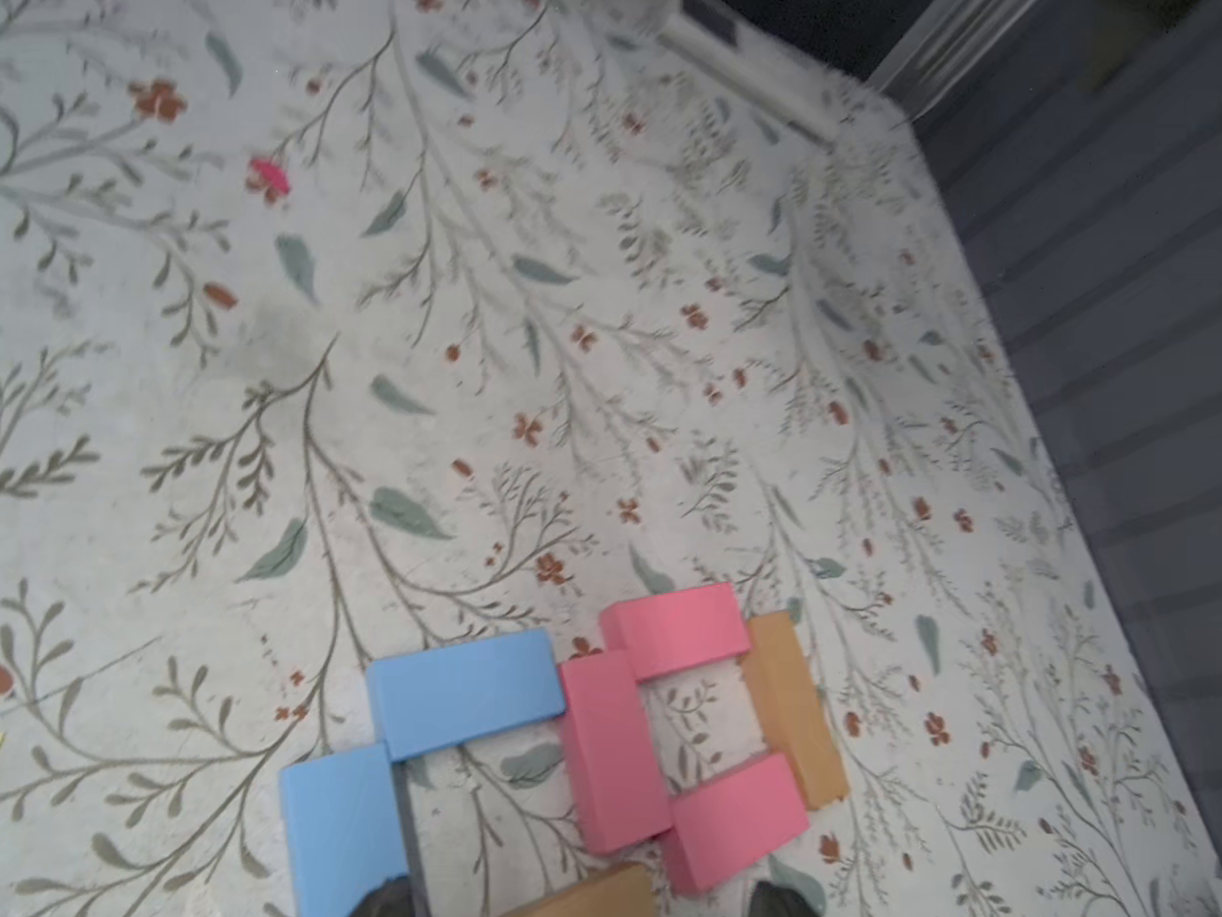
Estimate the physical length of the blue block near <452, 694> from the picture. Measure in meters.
0.062 meters.
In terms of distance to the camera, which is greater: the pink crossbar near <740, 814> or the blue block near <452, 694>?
The pink crossbar.
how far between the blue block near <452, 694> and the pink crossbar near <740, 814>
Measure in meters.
0.118 meters.
